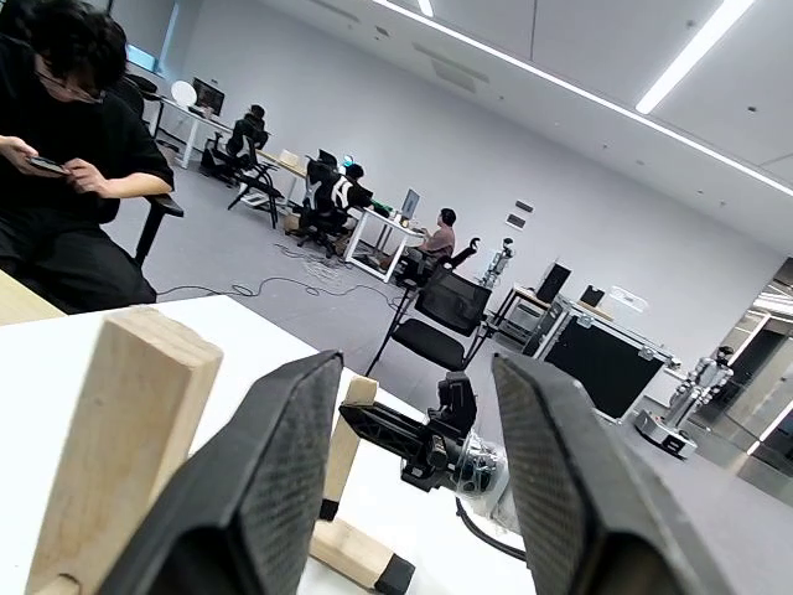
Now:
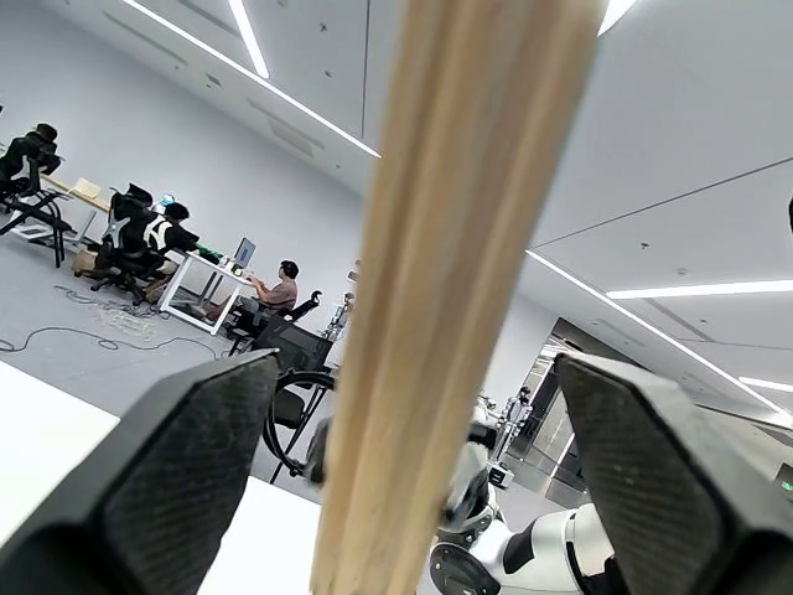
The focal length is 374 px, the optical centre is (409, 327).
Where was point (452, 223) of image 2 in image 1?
moved
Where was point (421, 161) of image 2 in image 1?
moved
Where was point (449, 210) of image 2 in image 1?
moved
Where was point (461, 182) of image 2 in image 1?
moved
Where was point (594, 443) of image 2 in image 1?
on the gripper
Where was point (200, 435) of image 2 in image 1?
on the gripper
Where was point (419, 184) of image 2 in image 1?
moved
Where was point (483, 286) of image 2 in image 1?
moved
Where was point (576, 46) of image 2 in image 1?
moved
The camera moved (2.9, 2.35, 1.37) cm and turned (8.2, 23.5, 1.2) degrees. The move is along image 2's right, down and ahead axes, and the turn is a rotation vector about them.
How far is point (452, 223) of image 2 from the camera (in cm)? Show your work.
In image 1: it moved, so can't triangulate
Estimated depth ≈ 7.3 cm
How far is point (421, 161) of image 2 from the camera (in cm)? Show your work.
In image 1: it moved, so can't triangulate
Estimated depth ≈ 7.1 cm
